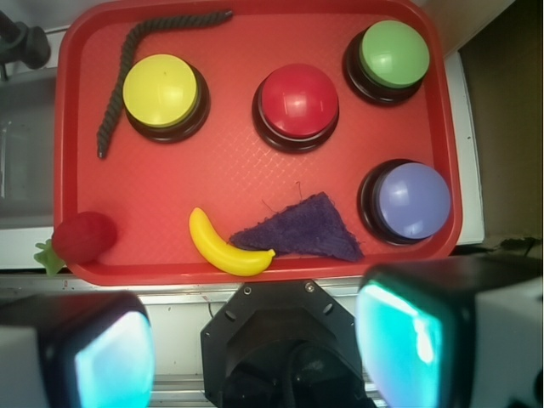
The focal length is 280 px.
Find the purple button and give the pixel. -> column 412, row 200
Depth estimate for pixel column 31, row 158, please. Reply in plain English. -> The range from the camera to pixel column 31, row 158 is 28.5 cm.
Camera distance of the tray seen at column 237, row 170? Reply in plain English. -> The depth at the tray seen at column 237, row 170 is 28.6 cm.
